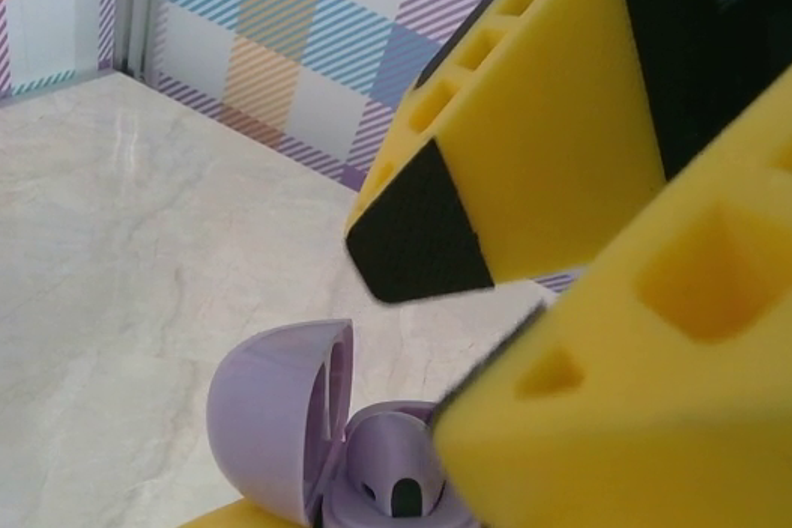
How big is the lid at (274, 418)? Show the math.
True size ≈ 2.4 cm
Opposite edges: (258, 504), (293, 326)
Size in pixels = √((293 - 258)² + (504 - 326)²) = 181 px
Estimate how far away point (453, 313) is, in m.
0.550
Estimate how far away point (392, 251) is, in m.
0.093
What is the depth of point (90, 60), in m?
0.680
